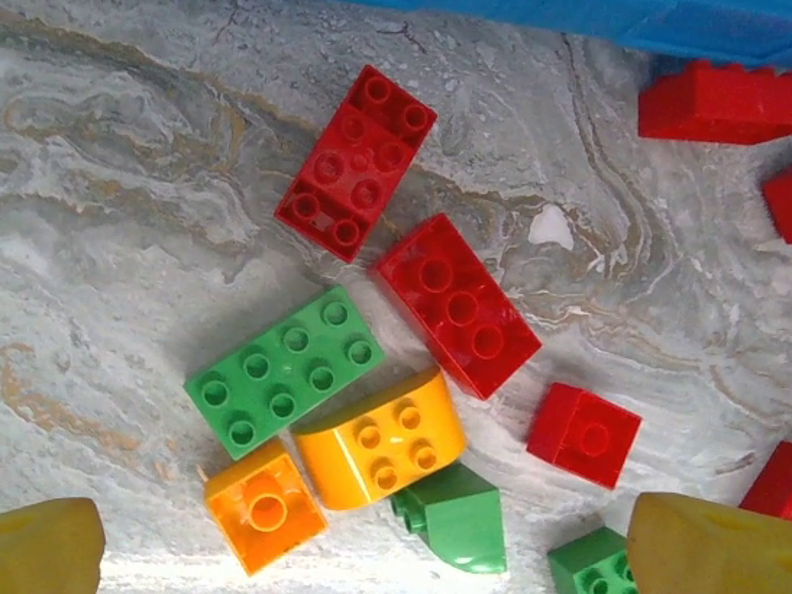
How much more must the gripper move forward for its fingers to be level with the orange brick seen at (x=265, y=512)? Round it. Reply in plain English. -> Around 8 cm forward.
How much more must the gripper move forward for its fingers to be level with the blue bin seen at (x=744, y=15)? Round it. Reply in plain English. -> Around 16 cm forward.
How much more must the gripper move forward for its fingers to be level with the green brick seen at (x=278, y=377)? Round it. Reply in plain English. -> Around 10 cm forward.
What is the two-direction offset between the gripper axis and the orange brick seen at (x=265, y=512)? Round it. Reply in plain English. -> To line the gripper up with the orange brick seen at (x=265, y=512) in its own frame, it should move 3 cm to the left and 7 cm down.
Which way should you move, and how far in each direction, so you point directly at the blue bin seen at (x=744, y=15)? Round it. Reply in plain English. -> Approximately 14 cm to the right and 8 cm up.
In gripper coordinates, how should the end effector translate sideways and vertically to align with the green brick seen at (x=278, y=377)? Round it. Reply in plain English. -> In the gripper's frame, pointing the fingers straight at the green brick seen at (x=278, y=377) calls for a shift of 3 cm to the left and 3 cm down.
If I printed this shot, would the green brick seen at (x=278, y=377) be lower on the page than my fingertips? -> No.
